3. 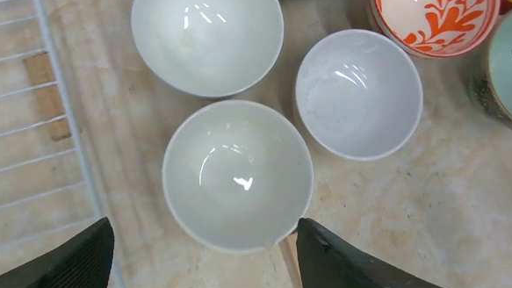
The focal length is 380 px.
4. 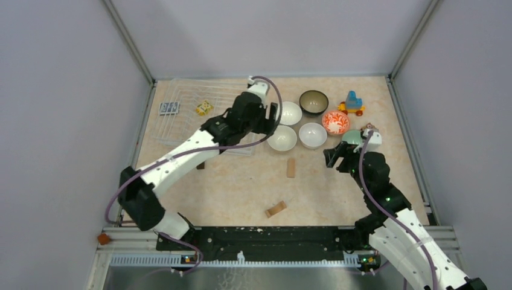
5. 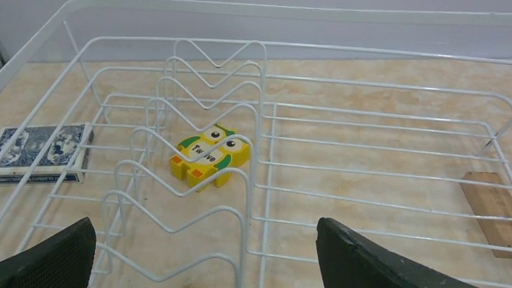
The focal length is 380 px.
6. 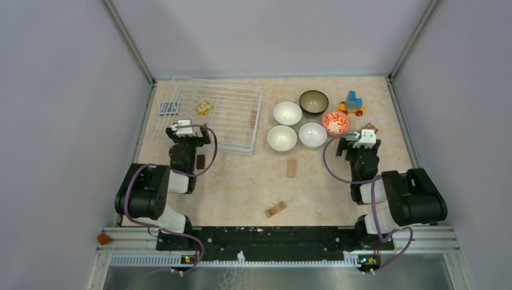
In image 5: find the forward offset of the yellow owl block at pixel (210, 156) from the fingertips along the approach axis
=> 5.9in
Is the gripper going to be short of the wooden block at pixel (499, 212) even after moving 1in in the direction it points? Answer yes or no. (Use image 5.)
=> yes
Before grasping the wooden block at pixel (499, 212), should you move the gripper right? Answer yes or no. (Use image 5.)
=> yes
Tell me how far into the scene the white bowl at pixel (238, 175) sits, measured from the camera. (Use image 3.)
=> 13.9in
